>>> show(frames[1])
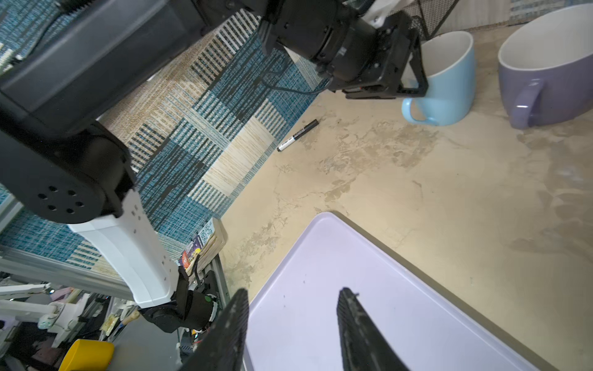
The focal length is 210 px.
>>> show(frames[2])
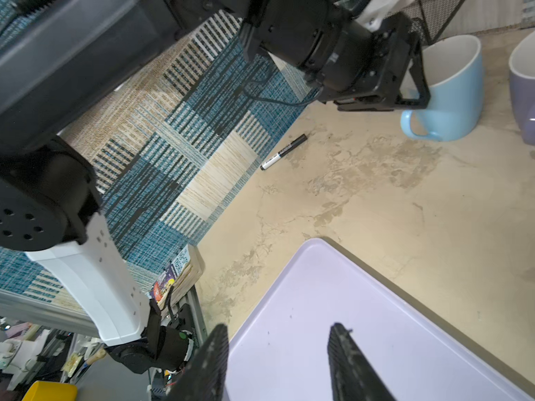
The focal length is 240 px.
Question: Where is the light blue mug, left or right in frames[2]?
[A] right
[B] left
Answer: A

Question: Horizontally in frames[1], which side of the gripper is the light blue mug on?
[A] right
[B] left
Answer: A

